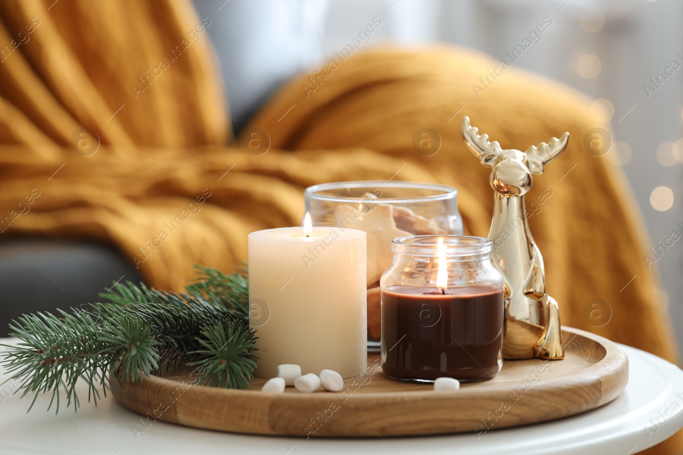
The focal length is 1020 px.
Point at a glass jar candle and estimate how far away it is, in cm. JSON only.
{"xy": [441, 309], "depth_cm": 61.7}
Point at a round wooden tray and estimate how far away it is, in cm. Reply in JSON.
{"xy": [395, 397], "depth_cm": 55.6}
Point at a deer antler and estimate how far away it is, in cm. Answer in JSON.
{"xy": [480, 143], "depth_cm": 70.1}
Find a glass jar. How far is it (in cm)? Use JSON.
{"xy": [391, 195], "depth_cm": 74.6}
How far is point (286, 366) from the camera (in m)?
0.621
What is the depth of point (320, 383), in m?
0.605
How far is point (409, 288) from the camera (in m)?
0.636
